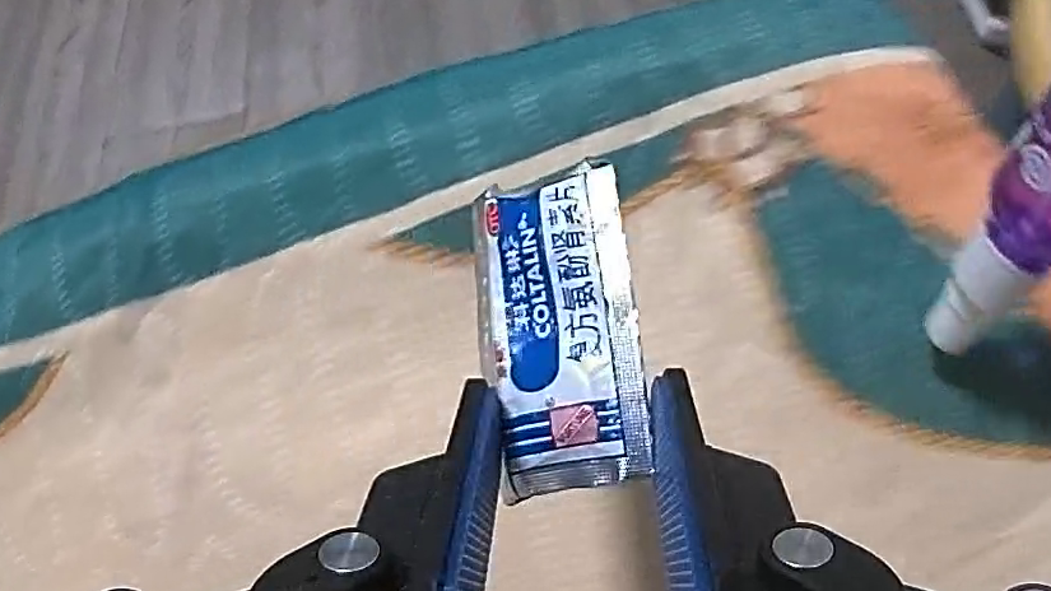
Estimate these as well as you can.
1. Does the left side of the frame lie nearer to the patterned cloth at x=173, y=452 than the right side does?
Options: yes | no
yes
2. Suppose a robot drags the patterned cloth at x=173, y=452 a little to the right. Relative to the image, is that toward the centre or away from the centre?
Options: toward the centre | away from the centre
toward the centre
